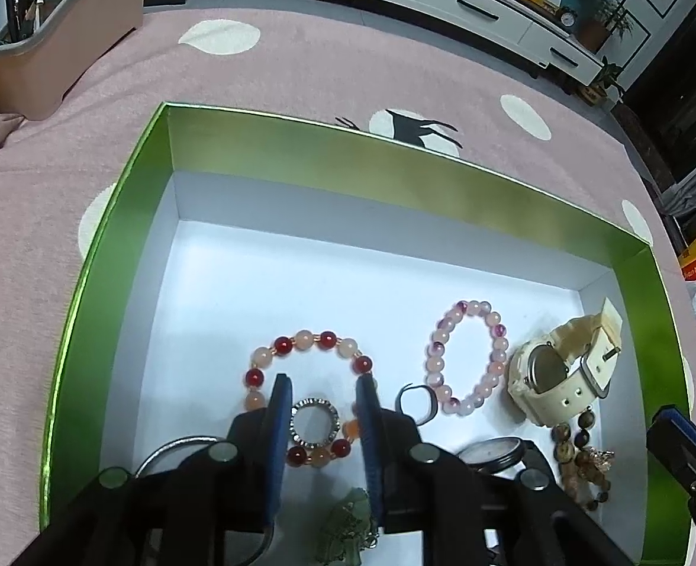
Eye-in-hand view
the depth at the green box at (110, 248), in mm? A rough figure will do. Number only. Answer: 86
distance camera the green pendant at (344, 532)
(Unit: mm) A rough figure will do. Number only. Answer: 116
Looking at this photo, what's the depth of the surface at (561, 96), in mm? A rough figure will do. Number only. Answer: 1662
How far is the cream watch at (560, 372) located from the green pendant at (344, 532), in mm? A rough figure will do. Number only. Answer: 142
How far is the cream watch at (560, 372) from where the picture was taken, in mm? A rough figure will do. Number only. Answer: 175
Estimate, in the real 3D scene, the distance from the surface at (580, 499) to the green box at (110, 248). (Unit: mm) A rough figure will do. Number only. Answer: 266
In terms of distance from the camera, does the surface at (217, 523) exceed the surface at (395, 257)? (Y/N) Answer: N
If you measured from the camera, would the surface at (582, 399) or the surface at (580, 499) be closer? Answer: surface at (582, 399)
